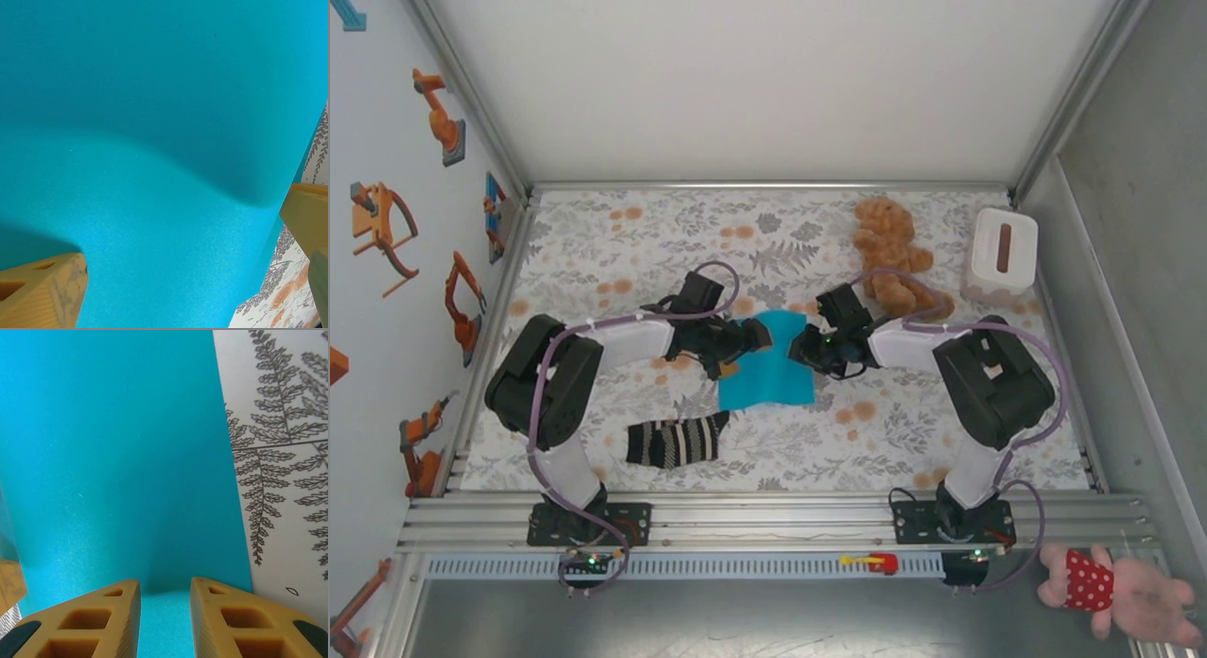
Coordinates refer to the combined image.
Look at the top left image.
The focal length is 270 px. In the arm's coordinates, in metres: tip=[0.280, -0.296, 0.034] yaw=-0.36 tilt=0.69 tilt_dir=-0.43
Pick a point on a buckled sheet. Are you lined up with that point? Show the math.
Buckled sheet: pixel (145, 135)
Spot straight below the gripper: (159, 228)
Offset right in the image ~ 0.000 m
Offset up in the image ~ 0.040 m
Image right, in the arm's axes = (cos(yaw), sin(yaw)) = (cos(-0.36), sin(-0.36)) = (0.936, -0.352)
Image up, in the arm's axes = (-sin(yaw), cos(yaw)) = (0.352, 0.936)
Move = offset right * image right + offset up * image up = 0.000 * (0.936, -0.352) + 0.040 * (0.352, 0.936) = (0.014, 0.037) m
New position = tip + move = (0.280, -0.296) + (0.014, 0.037) = (0.294, -0.259) m
Length of the move = sqrt(0.014**2 + 0.037**2) = 0.040 m
Lined up (within 0.02 m)? 0.040 >= 0.02, so no
